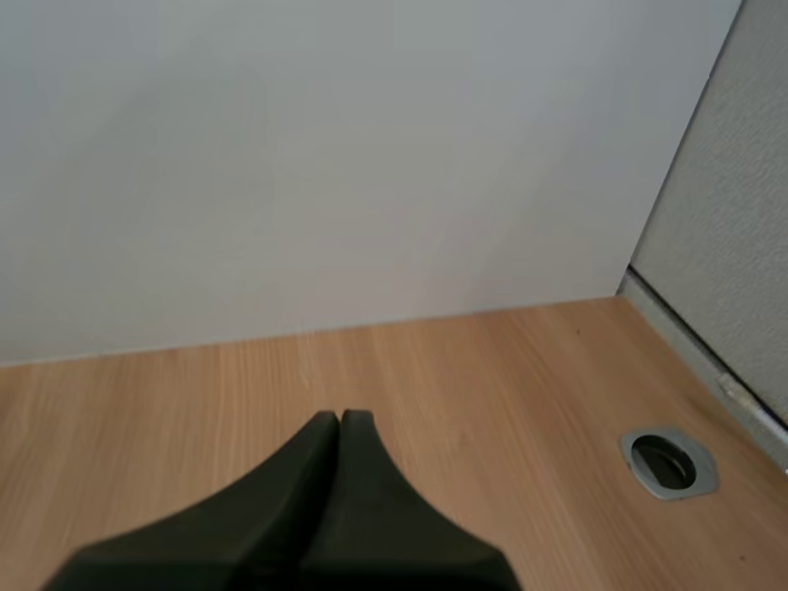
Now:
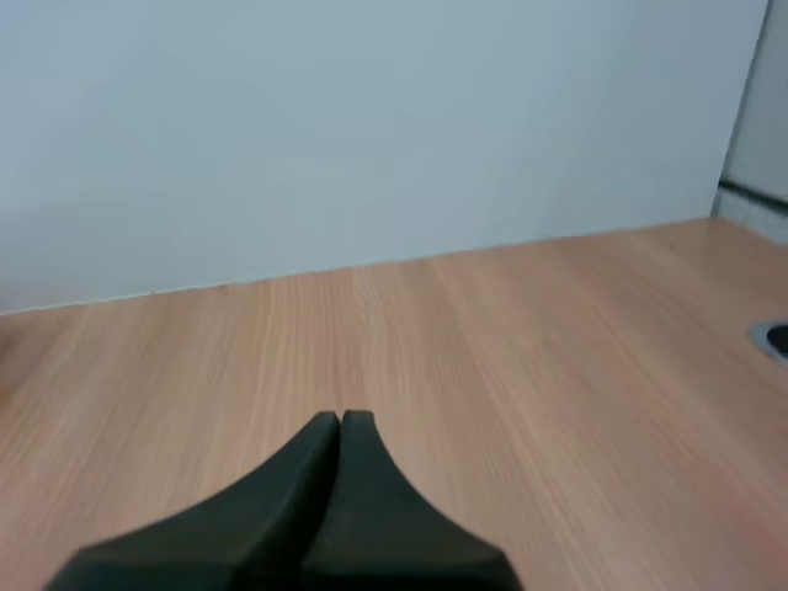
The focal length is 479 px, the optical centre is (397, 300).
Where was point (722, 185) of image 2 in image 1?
[629, 269]
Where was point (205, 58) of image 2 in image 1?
[158, 162]
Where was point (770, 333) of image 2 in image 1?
[636, 442]
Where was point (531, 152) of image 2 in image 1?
[468, 244]
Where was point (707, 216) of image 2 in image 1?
[613, 295]
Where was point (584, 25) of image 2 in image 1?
[525, 146]
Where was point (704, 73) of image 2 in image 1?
[624, 186]
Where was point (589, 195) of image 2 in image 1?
[515, 277]
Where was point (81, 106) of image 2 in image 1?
[26, 199]
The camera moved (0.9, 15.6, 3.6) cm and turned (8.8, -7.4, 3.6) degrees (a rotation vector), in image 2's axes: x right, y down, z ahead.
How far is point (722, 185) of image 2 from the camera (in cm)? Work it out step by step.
In image 1: (629, 269)
Lens distortion: small
Corrected for the turn = (629, 269) rotated by (-8.8, 7.4, -3.6) degrees = (711, 326)
Parallax in y = 326 − 185 = 141 px
Pixels from centre = 326 − 300 = 26 px
Depth = (focal length × move down − pixels from centre × move ahead) / parallax = (479 × 15.6 − 26 × 3.6) / 141 = (7472.4 − 93.6) / 141 = 7378.8 / 141 = 52.3 cm
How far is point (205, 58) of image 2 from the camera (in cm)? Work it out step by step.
In image 1: (158, 162)
Lens distortion: small
Corrected for the turn = (158, 162) rotated by (-8.8, 7.4, -3.6) degrees = (231, 256)
Parallax in y = 256 − 58 = 198 px
Pixels from centre = 256 − 300 = -44 px
Depth = (focal length × move down − pixels from centre × move ahead) / parallax = (479 × 15.6 − (-44) × 3.6) / 198 = (7472.4 − (-158.4)) / 198 = 7630.8 / 198 = 38.5 cm
